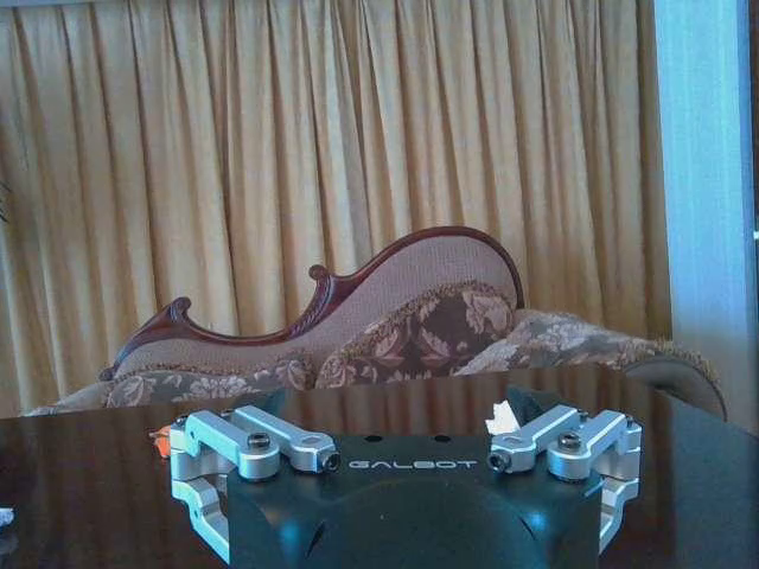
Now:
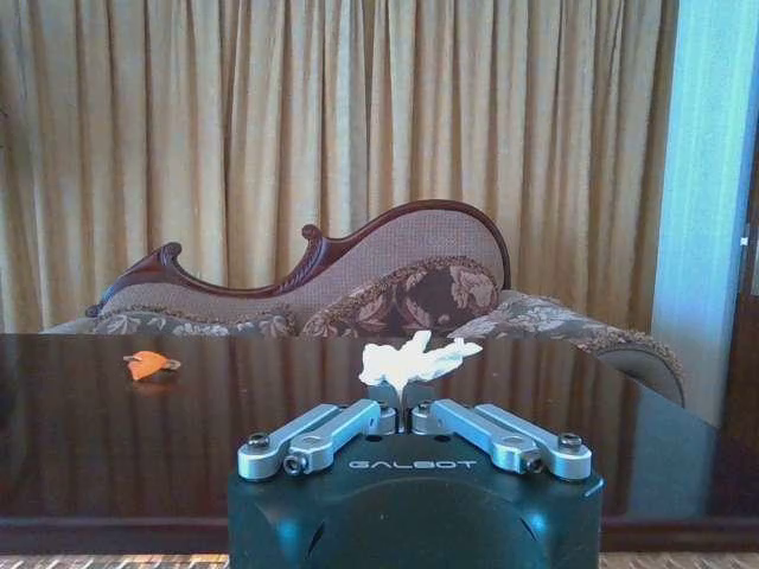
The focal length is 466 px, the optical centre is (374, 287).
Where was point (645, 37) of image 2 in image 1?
[624, 46]
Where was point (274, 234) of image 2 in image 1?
[281, 277]
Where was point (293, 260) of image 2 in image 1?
[303, 302]
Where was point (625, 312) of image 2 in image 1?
[642, 319]
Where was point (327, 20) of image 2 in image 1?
[313, 65]
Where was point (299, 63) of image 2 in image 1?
[289, 108]
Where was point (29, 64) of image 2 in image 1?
[29, 139]
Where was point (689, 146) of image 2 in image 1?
[685, 146]
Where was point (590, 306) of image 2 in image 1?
[605, 317]
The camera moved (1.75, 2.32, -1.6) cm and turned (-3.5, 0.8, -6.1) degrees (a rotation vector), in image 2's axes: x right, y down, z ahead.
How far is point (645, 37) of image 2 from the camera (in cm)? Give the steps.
Match in image 1: (624, 46)
Lens distortion: small
With the camera's turn undone = (624, 46) rotated by (3.5, -0.8, 6.1) degrees = (650, 40)
Parallax in x = 650 - 645 = 5 px, too small to triangulate
Depth by eye ≈ 235.1 cm
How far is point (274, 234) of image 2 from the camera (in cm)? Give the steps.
Match in image 1: (281, 277)
Lens distortion: small
With the camera's turn undone = (281, 277) rotated by (3.5, -0.8, 6.1) degrees = (277, 238)
Parallax in y = 238 - 234 = 4 px, too small to triangulate
Depth by eye ≈ 237.5 cm
